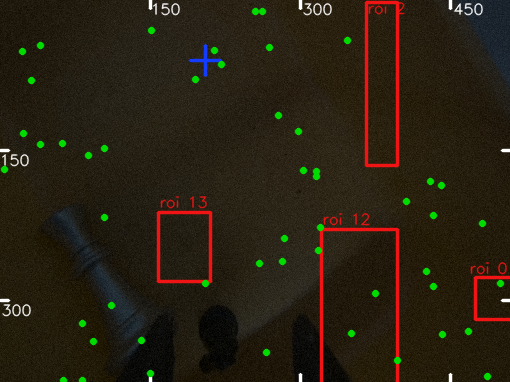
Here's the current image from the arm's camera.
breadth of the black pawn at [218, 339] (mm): 15
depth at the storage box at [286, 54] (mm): 129
